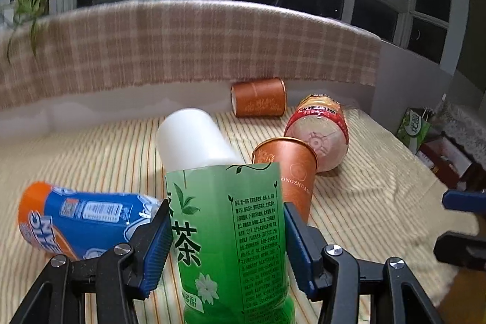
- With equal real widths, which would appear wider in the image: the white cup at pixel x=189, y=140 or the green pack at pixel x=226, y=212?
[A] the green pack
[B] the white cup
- [A]
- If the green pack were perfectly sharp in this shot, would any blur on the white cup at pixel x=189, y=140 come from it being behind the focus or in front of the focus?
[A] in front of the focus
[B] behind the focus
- [B]
